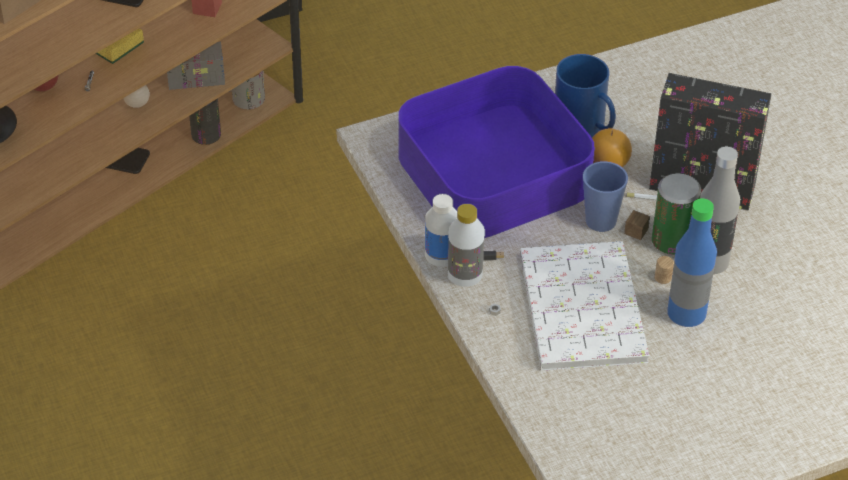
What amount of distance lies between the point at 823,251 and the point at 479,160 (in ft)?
1.882

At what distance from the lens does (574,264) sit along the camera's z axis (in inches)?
120.89

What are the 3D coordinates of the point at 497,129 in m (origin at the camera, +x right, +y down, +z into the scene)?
(0.123, -0.184, 3.302)

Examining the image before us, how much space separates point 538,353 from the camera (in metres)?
2.958

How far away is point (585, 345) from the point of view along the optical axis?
9.698 feet

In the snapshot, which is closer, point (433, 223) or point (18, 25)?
point (433, 223)

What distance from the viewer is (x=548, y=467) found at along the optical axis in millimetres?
2819

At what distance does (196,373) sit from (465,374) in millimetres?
533

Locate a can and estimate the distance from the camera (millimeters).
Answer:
(673, 210), 3034 millimeters

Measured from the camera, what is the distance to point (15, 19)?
3728mm

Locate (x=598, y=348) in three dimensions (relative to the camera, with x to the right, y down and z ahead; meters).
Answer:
(0.260, 0.162, 2.952)

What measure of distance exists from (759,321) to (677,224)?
194 mm

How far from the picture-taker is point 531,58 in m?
4.590

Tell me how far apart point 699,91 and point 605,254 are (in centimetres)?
29.2

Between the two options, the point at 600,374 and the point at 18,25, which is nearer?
the point at 600,374

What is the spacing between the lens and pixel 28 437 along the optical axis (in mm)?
3813

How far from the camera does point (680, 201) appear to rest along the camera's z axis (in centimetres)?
302.1

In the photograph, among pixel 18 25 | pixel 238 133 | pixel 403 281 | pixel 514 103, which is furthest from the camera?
pixel 238 133
